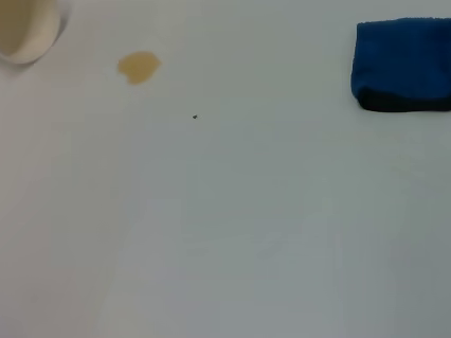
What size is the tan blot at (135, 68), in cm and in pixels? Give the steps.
Physical span ≈ 3.7 cm
Endpoints: (125, 77), (152, 53)
Span in the image = √((152 - 125)² + (77 - 53)²) = 36 px
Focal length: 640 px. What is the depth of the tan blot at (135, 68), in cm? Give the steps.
Distance = focal length · physical span / span in the image = 640 · 3.7 / 36 = 65.8 cm
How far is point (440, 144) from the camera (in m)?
0.580
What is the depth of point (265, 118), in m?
0.600
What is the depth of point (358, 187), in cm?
55.7
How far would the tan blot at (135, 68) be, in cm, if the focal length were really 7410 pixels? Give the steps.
Distance = focal length · physical span / span in the image = 7410 · 3.7 / 36 = 761.6 cm
